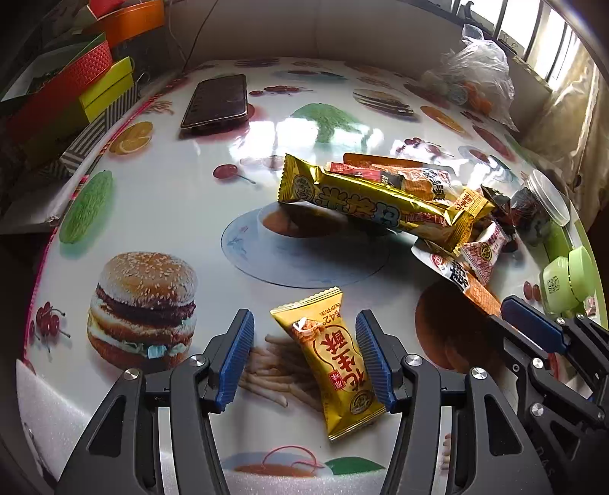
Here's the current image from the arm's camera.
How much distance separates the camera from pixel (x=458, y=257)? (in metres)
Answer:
Approximately 0.13 m.
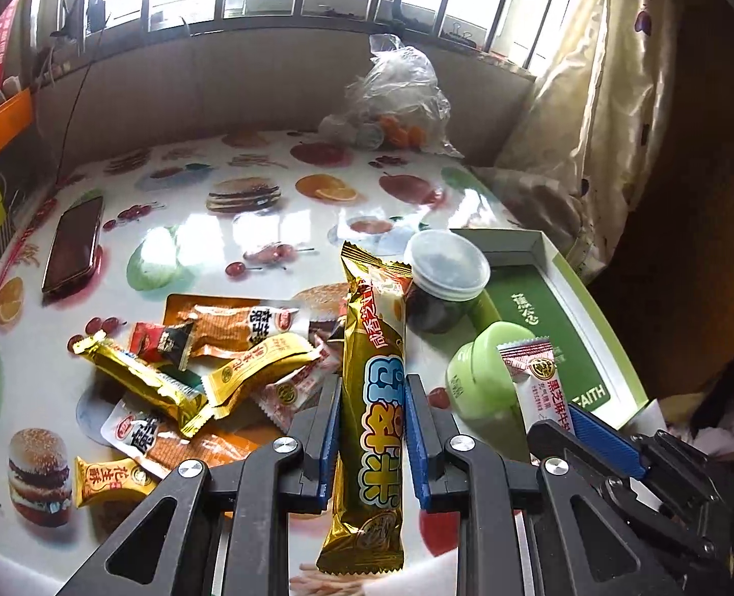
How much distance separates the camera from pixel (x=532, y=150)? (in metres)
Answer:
Approximately 0.64 m.
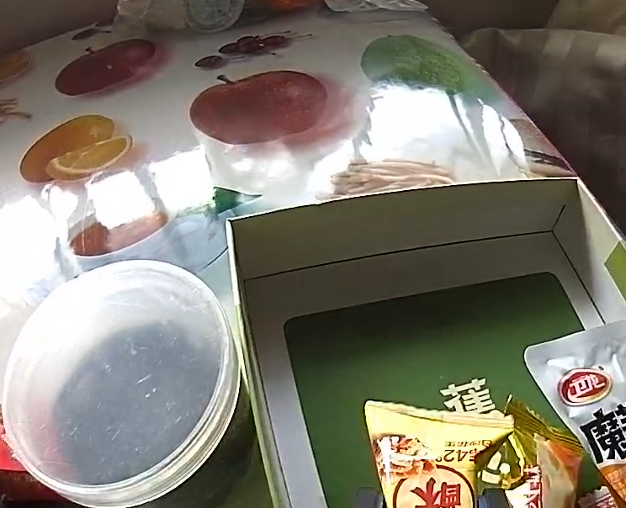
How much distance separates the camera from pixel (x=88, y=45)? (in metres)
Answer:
Approximately 0.40 m.
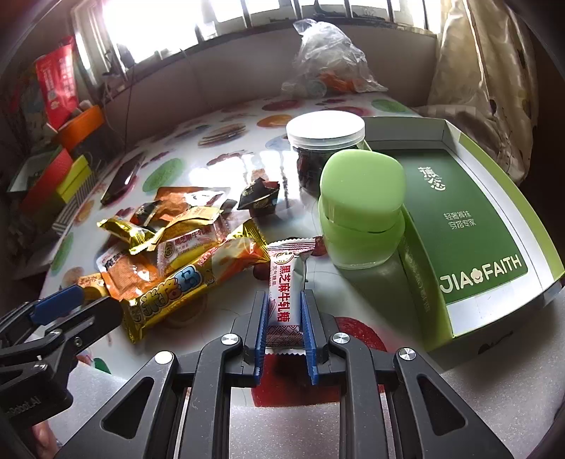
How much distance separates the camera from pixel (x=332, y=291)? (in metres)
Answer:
Approximately 0.14 m.
